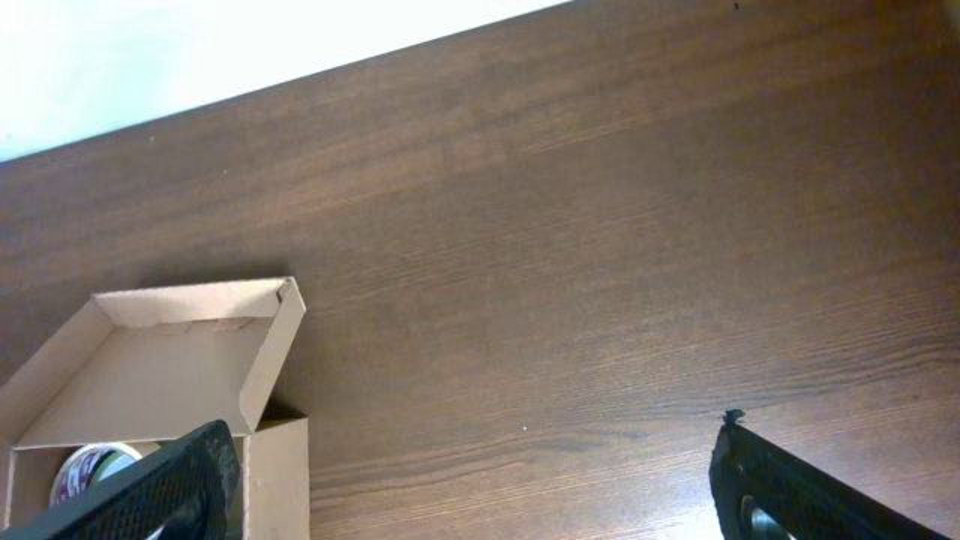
From the lens, the cardboard at <161, 362> is about 0.42 metres away.
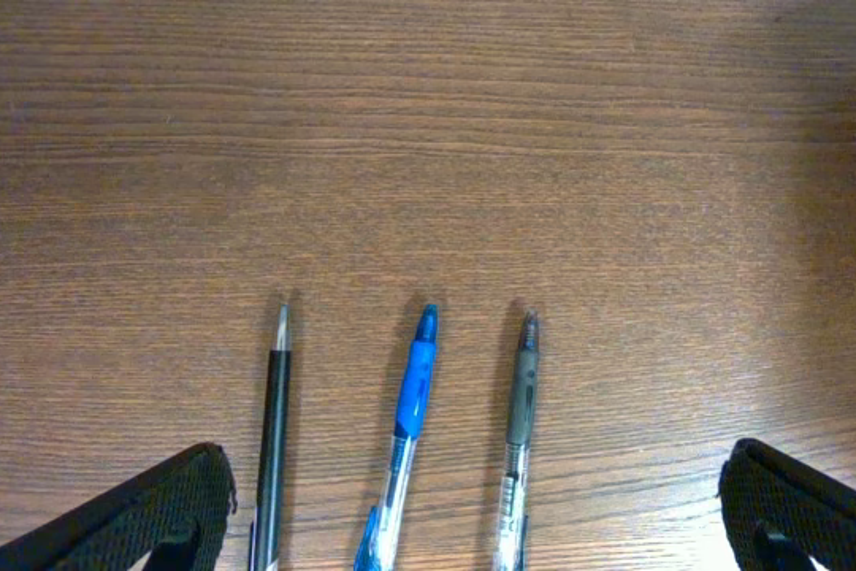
From the lens, the grey pen at <514, 521> is about 0.22 metres away.
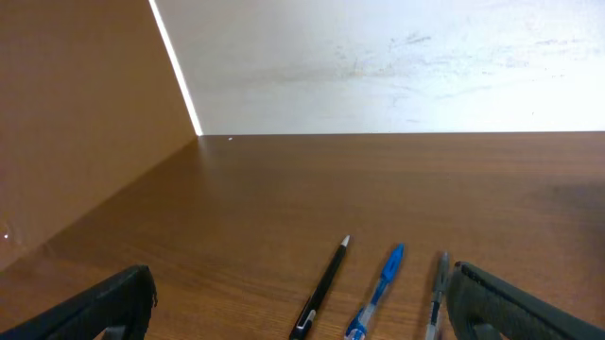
From the lens, the grey pen at <444, 263> is about 0.30 metres away.
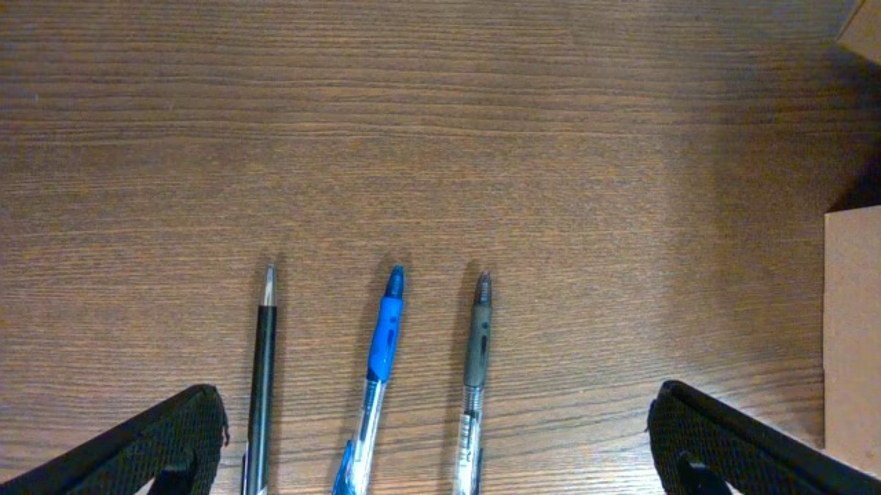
From the lens, the cardboard at <851, 297> is about 0.23 metres away.
